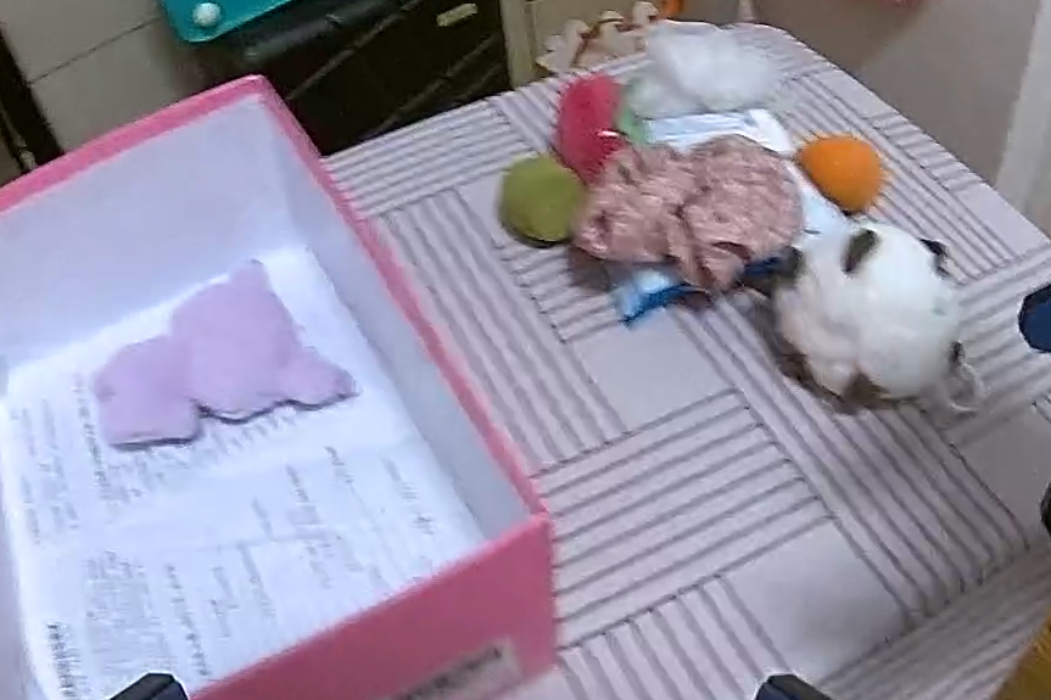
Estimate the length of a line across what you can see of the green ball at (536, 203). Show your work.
Real size ≈ 4.8 cm
Edges: (522, 243), (555, 156)
Apparent size = √((555 − 522)² + (243 − 156)²) = 93 px
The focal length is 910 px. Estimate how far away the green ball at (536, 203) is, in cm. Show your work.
Depth = focal length × real size / apparent size = 910 × 4.8 / 93 = 47.0 cm
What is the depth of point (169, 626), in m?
0.36
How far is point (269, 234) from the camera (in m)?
0.46
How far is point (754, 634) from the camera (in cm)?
32.6
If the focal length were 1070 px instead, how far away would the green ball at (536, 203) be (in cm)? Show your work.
Depth = focal length × real size / apparent size = 1070 × 4.8 / 93 = 55.2 cm
